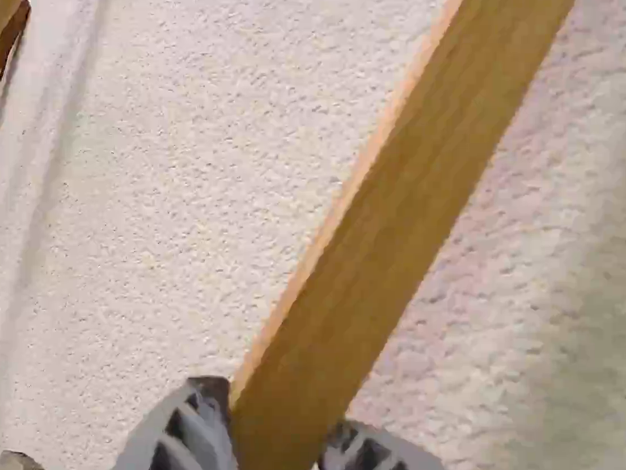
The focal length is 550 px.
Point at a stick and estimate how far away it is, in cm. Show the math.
Position in the image: (462, 108)
Edges: (404, 77), (504, 132)
Apparent size = √((504 − 404)² + (132 − 77)²) = 114 px
Physical size ≈ 2.2 cm
Depth = focal length × physical size ÷ apparent size = 550 × 2.2 ÷ 114 = 10.6 cm
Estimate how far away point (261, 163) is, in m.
0.207
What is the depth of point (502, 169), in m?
0.136
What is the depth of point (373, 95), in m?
0.173
